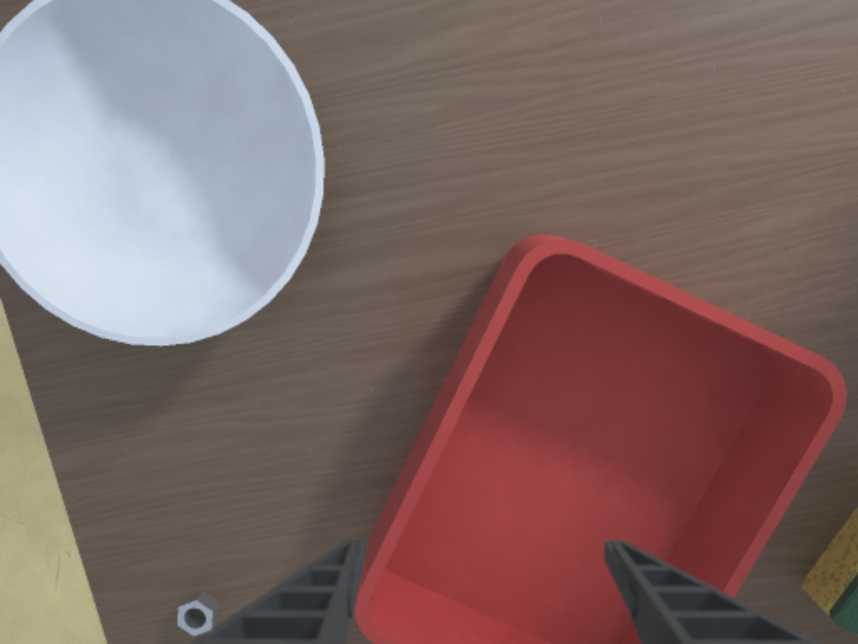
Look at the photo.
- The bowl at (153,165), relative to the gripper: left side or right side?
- My answer: left.
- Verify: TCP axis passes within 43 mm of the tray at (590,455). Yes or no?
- no
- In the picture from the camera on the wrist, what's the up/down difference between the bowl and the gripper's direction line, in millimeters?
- 93 mm up relative to the gripper axis.
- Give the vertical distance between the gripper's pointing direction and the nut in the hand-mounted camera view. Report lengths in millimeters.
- That's 117 mm down, gripper frame.
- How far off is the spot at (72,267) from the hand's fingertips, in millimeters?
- Something like 212 mm.
